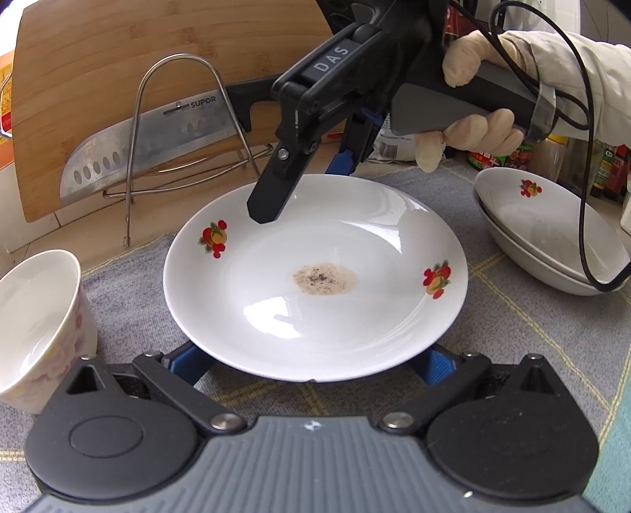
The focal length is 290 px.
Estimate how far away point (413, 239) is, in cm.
18.5
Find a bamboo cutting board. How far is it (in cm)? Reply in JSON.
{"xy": [118, 59], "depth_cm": 16.7}
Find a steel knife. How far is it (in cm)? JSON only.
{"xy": [158, 134], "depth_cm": 20.0}
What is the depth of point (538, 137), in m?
0.13
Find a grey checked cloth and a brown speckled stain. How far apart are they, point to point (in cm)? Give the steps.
Grey checked cloth: at (513, 336), depth: about 14.8 cm
Brown speckled stain: at (324, 279), depth: about 18.0 cm
Gap across the image: about 12.3 cm
Depth gap = 18.0 - 14.8 = 3.2 cm
Total distance = sqrt(gap across the image^2 + depth gap^2) = sqrt(12.3^2 + 3.2^2) = 12.7 cm
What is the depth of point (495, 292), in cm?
17.7
